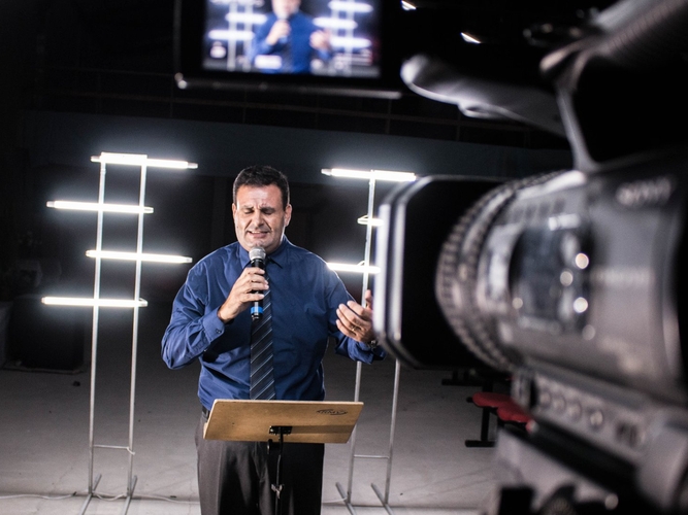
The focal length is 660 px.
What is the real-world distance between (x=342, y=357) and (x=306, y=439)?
5.72 m

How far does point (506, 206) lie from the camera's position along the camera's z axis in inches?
26.1

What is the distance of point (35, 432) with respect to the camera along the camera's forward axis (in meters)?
4.21

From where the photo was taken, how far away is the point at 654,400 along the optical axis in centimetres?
44

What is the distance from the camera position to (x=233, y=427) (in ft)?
6.08

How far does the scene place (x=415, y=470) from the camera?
4077 mm

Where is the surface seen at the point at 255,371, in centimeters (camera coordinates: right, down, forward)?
(-26, 34, 195)

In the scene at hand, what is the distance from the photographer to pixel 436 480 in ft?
12.9

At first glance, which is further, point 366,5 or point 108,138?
point 108,138

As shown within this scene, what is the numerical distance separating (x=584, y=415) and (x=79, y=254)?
11065mm

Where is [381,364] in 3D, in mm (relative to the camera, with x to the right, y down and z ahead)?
(424, 1226, 7607)

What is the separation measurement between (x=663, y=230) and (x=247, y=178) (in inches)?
70.2

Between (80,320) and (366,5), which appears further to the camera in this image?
(80,320)

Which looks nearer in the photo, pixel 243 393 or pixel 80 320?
pixel 243 393

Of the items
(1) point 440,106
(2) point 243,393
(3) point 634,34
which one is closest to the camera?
(3) point 634,34

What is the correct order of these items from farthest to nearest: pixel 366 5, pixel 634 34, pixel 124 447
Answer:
pixel 124 447 > pixel 366 5 > pixel 634 34

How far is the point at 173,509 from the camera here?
10.6 feet

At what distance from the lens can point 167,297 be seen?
11.3 m

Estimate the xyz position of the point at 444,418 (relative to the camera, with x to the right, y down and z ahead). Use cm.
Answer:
(79, 128, 527)

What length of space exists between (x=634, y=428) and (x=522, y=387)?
0.14m

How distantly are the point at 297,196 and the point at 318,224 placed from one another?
0.60 metres

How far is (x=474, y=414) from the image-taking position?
5462mm

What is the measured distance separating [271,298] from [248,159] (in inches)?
305
